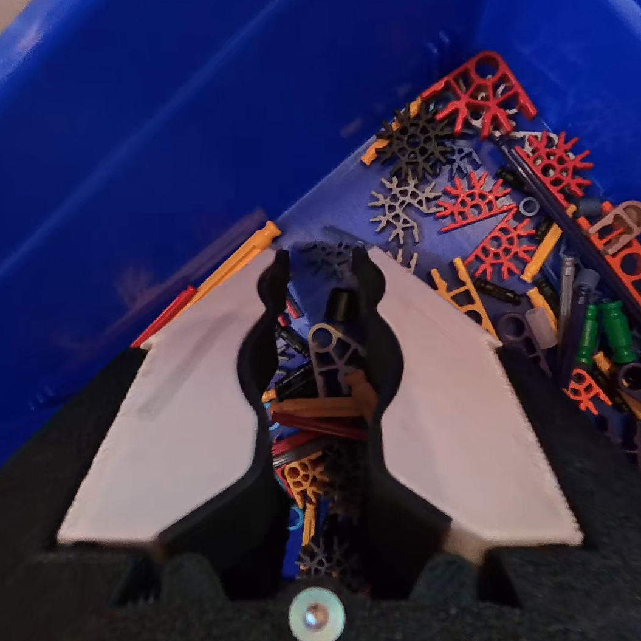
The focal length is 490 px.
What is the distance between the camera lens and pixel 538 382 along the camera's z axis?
0.284 feet

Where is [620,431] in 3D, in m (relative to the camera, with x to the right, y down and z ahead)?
(0.089, 0.033, 0.145)

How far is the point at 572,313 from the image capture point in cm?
13.6

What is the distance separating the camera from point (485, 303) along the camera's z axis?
0.148m

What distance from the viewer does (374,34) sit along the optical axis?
0.106m

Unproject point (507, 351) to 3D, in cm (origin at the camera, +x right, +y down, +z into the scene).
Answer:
(3.6, 0.6, 9.4)

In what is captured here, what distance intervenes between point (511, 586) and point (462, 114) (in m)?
0.122

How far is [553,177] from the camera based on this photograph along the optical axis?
0.137 m

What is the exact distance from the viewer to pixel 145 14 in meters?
0.066

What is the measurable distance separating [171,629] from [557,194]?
0.446 feet

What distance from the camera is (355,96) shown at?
4.87 inches

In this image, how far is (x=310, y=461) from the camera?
157 mm

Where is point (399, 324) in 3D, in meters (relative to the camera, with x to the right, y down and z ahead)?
(0.017, 0.001, 0.101)

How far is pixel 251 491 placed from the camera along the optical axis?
0.230 feet
